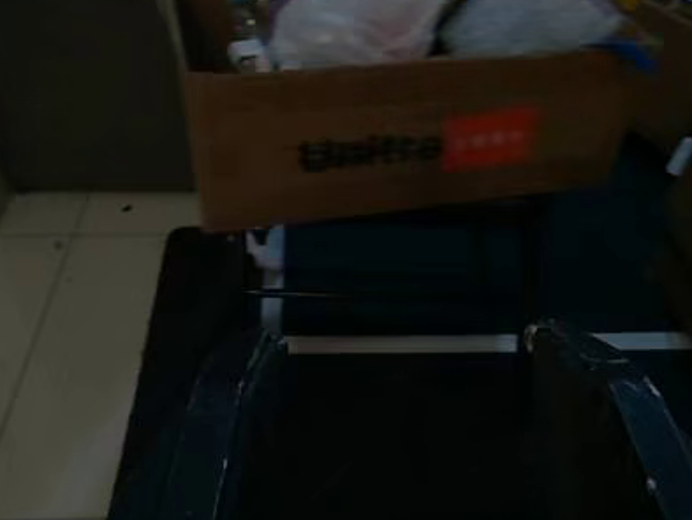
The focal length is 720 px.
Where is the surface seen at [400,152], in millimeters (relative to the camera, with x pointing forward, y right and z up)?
(665, 51, 99)

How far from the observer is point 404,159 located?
0.672 meters

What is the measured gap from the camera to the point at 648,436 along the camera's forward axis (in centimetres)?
7.6

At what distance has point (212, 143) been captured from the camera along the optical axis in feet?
2.030

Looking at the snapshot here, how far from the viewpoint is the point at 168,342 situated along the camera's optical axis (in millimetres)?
1107

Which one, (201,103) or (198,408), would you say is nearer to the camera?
(198,408)

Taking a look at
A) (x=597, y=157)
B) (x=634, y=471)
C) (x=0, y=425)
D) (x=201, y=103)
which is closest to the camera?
(x=634, y=471)

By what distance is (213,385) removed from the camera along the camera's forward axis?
85mm

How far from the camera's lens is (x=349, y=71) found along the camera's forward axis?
59.9 cm

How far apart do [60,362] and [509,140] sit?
753mm

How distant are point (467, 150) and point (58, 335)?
0.746 m

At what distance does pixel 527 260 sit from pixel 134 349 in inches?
23.47

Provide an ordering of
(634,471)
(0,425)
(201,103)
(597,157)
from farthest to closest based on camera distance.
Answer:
(0,425), (597,157), (201,103), (634,471)

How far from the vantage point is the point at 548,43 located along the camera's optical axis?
2.132 feet

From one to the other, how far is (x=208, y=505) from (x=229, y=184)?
1.955 feet

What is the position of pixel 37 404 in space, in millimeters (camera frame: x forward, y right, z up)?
(1027, -434, -204)

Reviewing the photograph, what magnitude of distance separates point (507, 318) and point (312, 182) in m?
0.595

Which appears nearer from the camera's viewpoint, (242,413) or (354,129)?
(242,413)

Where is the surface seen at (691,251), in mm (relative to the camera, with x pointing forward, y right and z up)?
(1046, 507, 13)

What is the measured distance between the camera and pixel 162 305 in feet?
3.823

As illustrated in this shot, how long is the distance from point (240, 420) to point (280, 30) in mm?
589

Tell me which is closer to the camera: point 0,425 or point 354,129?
point 354,129

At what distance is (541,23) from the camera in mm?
650
